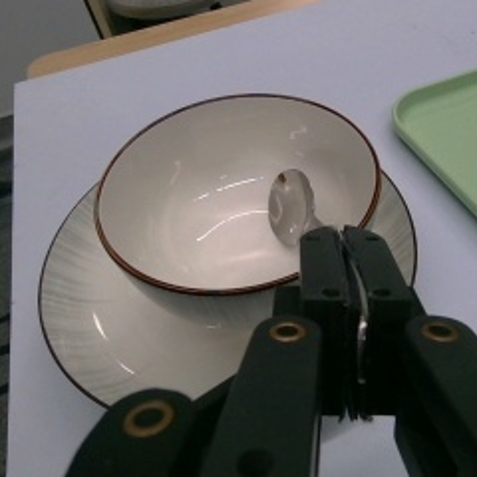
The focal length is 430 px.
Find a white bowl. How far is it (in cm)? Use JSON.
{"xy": [181, 205], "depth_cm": 21.6}
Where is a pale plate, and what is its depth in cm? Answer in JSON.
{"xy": [128, 348], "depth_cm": 19.5}
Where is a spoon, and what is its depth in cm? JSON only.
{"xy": [301, 219], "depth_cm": 18.6}
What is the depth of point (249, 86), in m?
0.347
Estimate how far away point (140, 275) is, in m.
0.149
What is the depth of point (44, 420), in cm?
19.2
